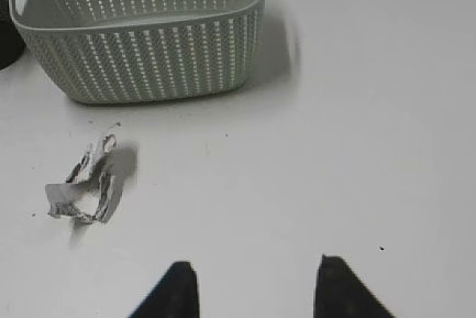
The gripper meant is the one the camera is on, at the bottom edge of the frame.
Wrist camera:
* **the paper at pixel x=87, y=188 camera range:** 418 mm
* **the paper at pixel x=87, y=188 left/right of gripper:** Left
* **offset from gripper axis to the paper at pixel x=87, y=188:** Left: 128 mm / down: 99 mm
